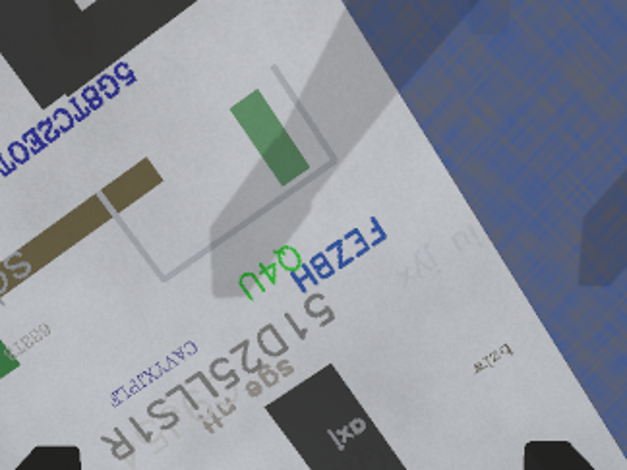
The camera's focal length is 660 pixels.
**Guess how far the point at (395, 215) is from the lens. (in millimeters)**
around 150 mm

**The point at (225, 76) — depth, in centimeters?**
around 14.5 cm

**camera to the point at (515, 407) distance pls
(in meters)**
around 0.156 m

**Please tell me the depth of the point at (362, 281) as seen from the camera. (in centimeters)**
around 15.1 cm

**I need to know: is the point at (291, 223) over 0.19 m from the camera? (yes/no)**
no

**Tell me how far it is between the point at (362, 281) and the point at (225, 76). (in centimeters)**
around 5.4 cm

